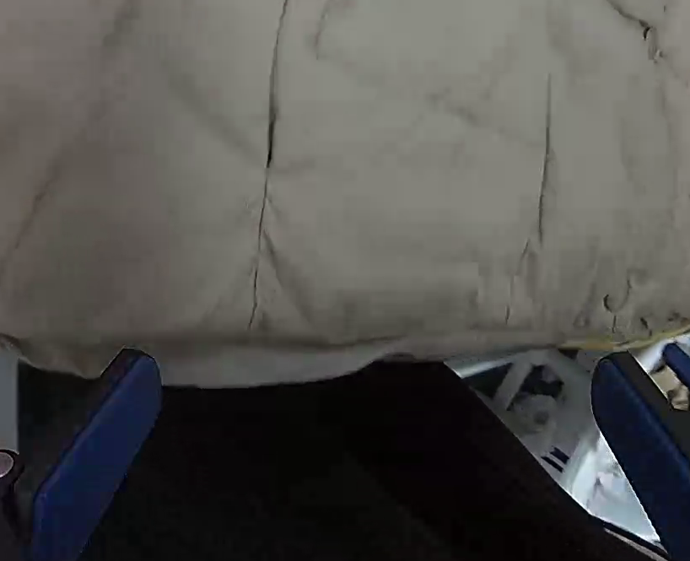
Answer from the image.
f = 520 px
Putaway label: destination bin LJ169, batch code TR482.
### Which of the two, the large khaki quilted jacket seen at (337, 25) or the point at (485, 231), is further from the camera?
The point at (485, 231).

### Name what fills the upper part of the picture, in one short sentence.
It is a large piece of greyish-beige fabric with stitched seams and creases.

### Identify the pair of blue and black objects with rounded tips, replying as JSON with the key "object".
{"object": "gripper fingers"}

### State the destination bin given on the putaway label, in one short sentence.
The destination bin is LJ169.

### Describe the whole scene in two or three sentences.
A creased, greyish-beige cloth item with seams stretches across the top of the view, with a dark area beneath it. Two blue and black gripper fingers reach in from the lower left and lower right. A brighter, cluttered area with white parts shows at the lower right.

